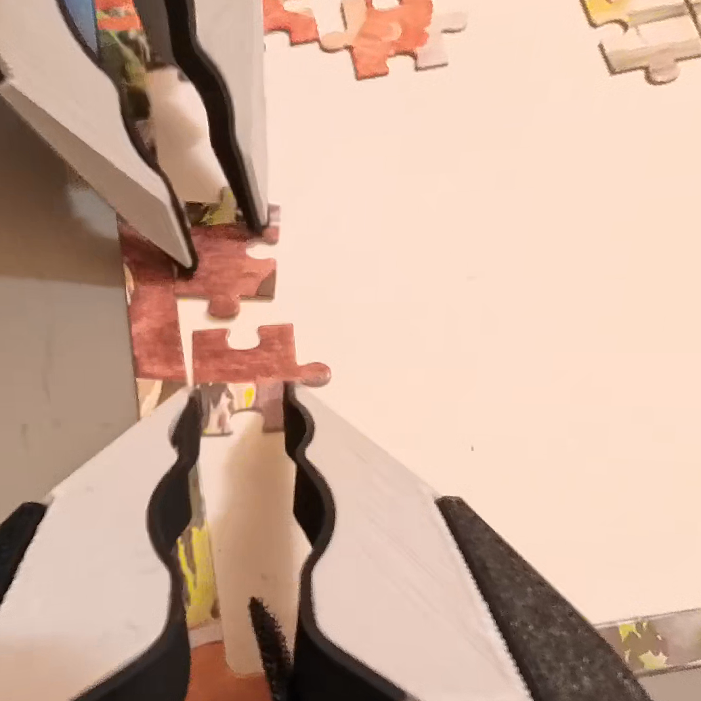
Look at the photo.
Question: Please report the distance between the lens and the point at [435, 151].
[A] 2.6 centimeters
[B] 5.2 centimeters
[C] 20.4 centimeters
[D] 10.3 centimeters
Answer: C

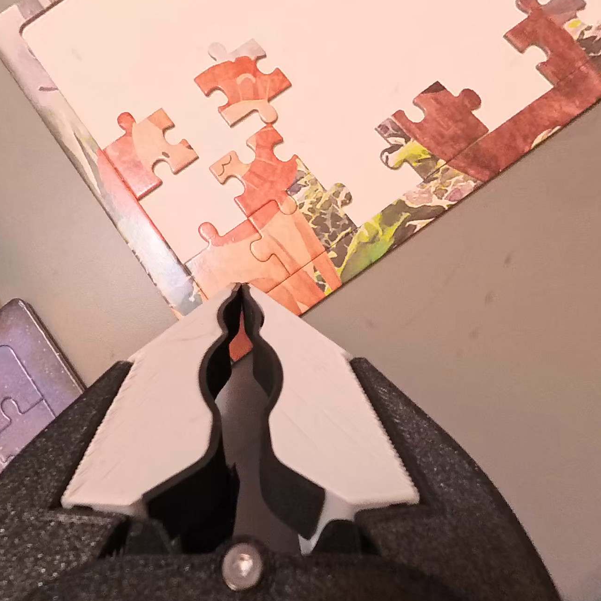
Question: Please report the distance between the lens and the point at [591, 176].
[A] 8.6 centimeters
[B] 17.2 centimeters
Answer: B

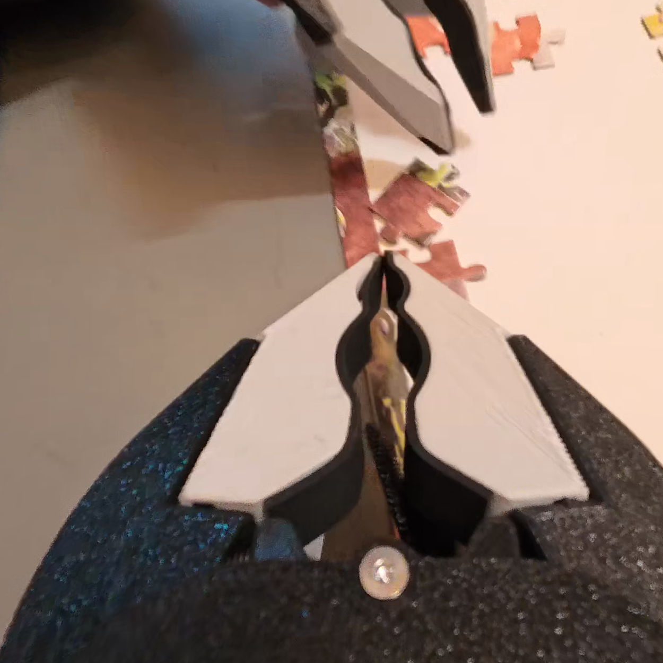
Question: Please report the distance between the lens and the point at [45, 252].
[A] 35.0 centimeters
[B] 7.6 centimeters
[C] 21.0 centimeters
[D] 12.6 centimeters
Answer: C

